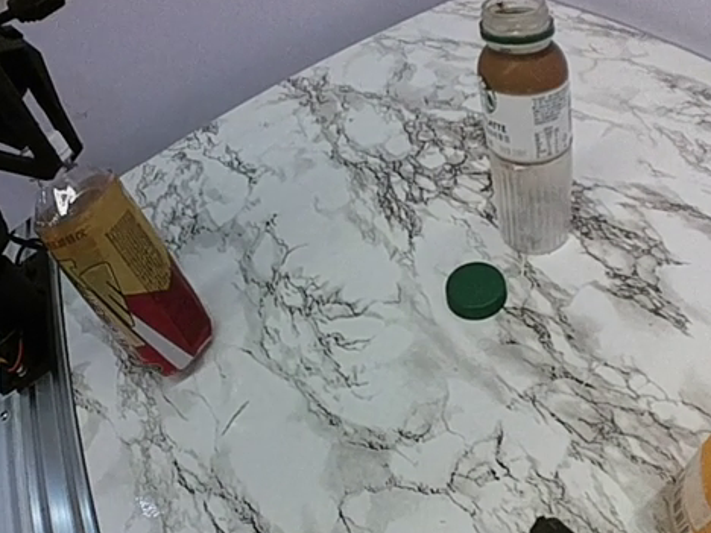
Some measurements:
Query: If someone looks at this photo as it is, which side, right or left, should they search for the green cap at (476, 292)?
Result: right
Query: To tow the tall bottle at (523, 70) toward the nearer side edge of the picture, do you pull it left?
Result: no
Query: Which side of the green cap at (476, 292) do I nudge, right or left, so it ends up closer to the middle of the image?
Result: right
